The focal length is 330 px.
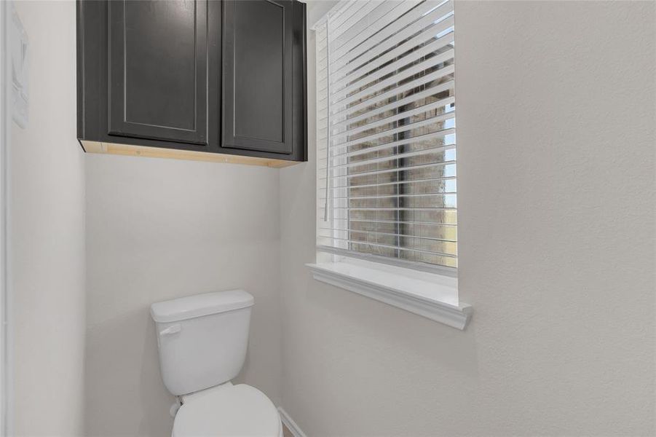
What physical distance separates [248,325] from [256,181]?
0.74 metres

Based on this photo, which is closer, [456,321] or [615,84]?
[615,84]

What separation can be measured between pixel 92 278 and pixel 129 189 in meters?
0.41

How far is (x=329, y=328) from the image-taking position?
1.44 meters

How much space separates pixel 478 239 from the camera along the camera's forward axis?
86cm

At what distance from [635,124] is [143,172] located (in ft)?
5.47

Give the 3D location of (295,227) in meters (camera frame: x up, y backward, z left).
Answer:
(-0.05, -1.71, 0.16)

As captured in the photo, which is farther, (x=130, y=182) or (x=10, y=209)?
(x=130, y=182)

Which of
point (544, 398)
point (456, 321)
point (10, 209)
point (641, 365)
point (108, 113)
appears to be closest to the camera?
point (10, 209)

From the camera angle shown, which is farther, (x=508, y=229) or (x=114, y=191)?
(x=114, y=191)

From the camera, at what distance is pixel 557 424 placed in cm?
71

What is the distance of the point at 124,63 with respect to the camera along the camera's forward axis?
45.0 inches

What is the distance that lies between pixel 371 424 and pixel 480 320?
650 millimetres

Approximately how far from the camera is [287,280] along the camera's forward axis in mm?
1788

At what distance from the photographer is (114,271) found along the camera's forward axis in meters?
1.45

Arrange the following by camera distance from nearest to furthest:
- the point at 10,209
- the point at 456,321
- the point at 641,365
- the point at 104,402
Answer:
the point at 10,209
the point at 641,365
the point at 456,321
the point at 104,402

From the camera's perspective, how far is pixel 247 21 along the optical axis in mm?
1381

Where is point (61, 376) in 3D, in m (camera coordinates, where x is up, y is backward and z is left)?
(-0.39, -0.82, 0.66)

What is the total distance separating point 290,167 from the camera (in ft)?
5.77

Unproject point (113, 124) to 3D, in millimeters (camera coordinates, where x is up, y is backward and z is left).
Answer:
(322, -1139, 736)

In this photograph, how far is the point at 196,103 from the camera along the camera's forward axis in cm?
127

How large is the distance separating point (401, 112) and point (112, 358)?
160 cm

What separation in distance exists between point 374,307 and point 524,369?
51 cm
